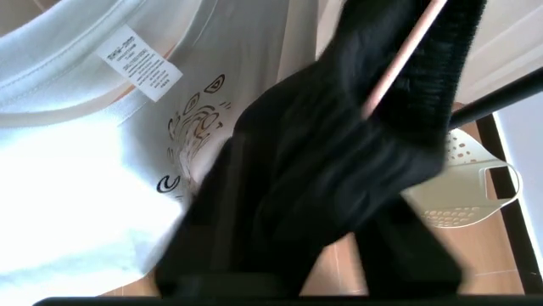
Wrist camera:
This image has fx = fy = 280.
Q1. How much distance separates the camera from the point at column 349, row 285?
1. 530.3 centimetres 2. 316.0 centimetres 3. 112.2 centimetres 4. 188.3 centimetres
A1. 3.

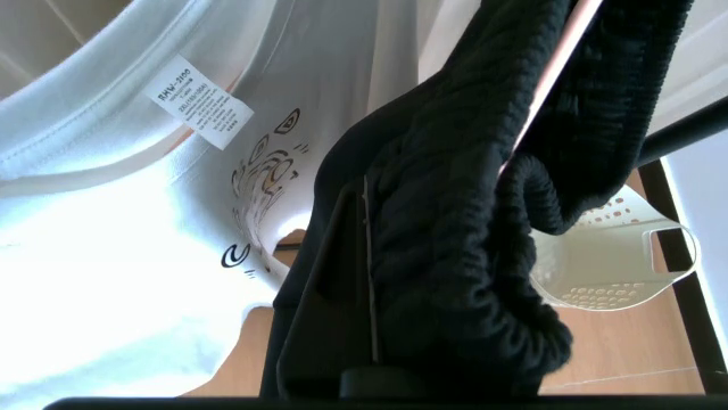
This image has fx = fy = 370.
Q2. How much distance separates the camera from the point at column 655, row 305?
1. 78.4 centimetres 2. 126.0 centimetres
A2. 2.

